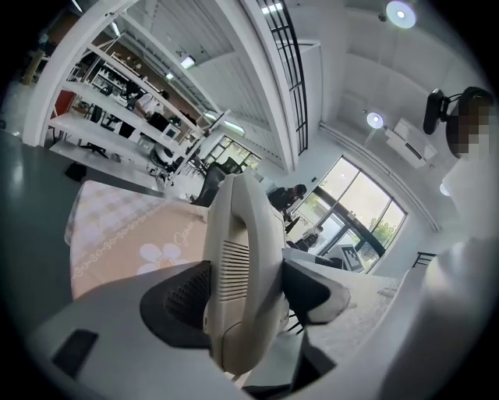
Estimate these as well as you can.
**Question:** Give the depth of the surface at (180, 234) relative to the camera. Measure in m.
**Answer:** 0.404

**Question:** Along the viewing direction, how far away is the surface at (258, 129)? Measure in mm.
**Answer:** 3396

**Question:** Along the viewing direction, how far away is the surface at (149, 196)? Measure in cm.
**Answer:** 42.0

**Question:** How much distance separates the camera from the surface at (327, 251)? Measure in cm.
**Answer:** 328.3

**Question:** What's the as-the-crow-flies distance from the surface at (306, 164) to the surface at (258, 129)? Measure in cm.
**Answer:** 208.1

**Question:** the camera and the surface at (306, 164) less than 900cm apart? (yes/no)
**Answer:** yes

